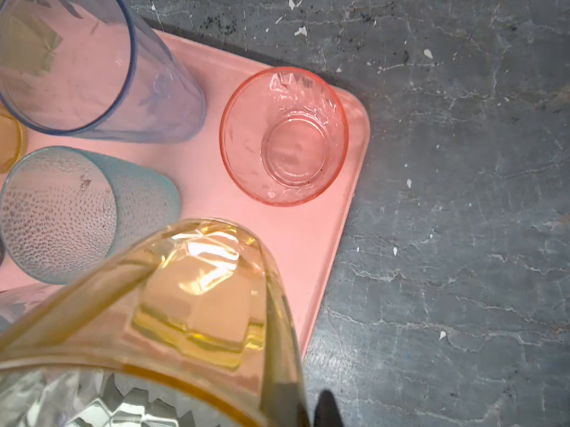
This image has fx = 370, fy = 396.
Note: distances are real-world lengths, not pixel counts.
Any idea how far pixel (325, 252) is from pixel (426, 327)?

Best guess: 4.2 inches.

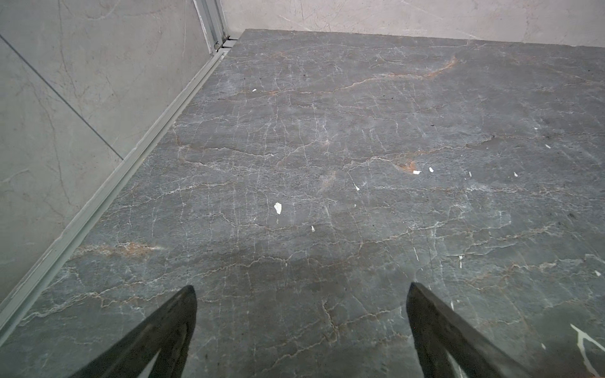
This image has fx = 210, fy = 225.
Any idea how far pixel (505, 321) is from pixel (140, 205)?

Best guess: 11.1 inches.

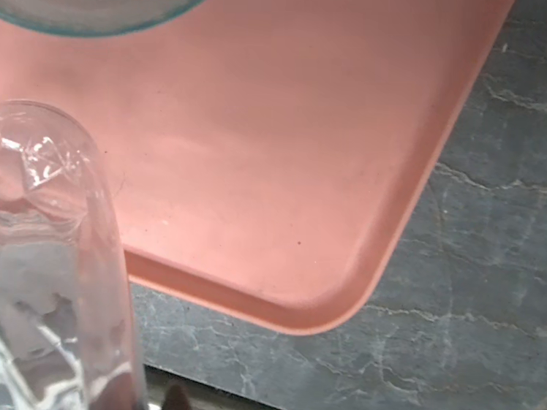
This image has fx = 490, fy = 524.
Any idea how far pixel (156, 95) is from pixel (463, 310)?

Best guess: 7.5 inches.

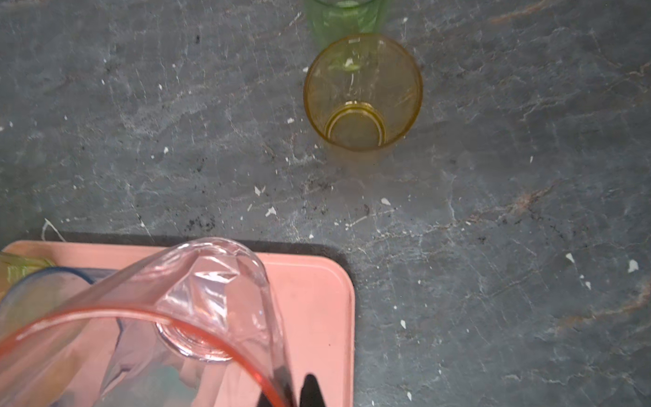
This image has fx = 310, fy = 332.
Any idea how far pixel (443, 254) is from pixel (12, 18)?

Best guess: 22.2 inches.

